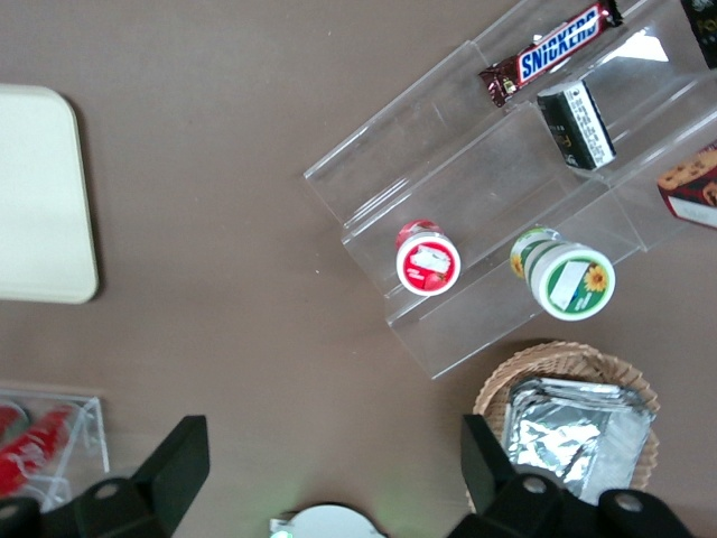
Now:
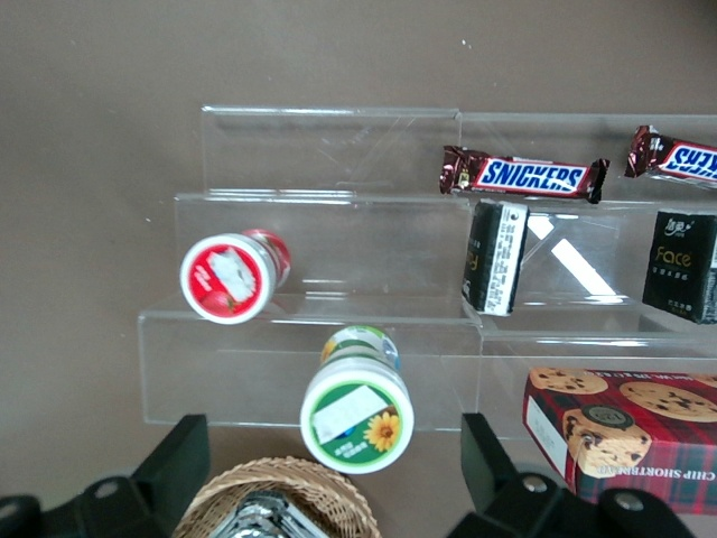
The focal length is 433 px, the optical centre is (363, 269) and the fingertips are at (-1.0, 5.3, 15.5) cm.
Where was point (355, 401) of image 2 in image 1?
[568, 274]
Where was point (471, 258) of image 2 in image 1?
[561, 139]
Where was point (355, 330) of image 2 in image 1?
[524, 238]
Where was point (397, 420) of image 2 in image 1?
[600, 268]
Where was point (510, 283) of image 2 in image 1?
[602, 136]
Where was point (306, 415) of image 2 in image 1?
[545, 300]
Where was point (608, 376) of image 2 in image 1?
out of view
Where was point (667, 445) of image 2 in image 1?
out of view
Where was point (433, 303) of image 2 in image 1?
[552, 186]
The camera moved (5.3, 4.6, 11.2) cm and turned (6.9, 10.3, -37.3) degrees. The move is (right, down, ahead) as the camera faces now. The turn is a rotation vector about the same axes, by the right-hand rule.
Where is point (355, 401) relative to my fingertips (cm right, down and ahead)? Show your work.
In image 1: (568, 274)
Lens distortion: small
With the camera's turn undone = (568, 274) rotated by (-6.9, -10.3, 37.3) degrees = (429, 417)
Disparity in x = 429 − 355 = 74 px
Pixels from centre = 429 − 363 = 66 px
Depth = (focal length × move right − pixels from centre × move ahead) / disparity = (433 × 5.3 − 66 × 11.2) / 74 = (2294.9 − 739.2) / 74 = 1555.7 / 74 = 21.0 cm
Right of the camera = (x − centre x) × depth / focal length = (355 − 363) × 21.0 / 433 = -0.4 cm
Down from the camera = (y − centre y) × depth / focal length = (401 − 269) × 21.0 / 433 = 6.4 cm
From the fingertips = (right, down, depth) − fingertips = (-0.4, 6.4, 21.0) − (-1.0, 5.3, 15.5) = (0.6, 1.1, 5.5) cm
Between the fingers? no
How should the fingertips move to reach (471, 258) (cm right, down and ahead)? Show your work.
In image 1: (561, 139)
Lens distortion: small
With the camera's turn undone = (561, 139) rotated by (-6.9, -10.3, 37.3) degrees = (495, 308)
Disparity in y = 308 − 258 = 50 px
Pixels from centre = 308 − 269 = 39 px
Depth = (focal length × move down − pixels from centre × move ahead) / disparity = (433 × 4.6 − 39 × 11.2) / 50 = (1991.8 − 436.8) / 50 = 1555 / 50 = 31.1 cm
Right of the camera = (x − centre x) × depth / focal length = (471 − 363) × 31.1 / 433 = 7.8 cm
Down from the camera = (y − centre y) × depth / focal length = (258 − 269) × 31.1 / 433 = -0.8 cm
From the fingertips = (right, down, depth) − fingertips = (7.8, -0.8, 31.1) − (-1.0, 5.3, 15.5) = (8.8, -6.1, 15.6) cm
Between the fingers? no
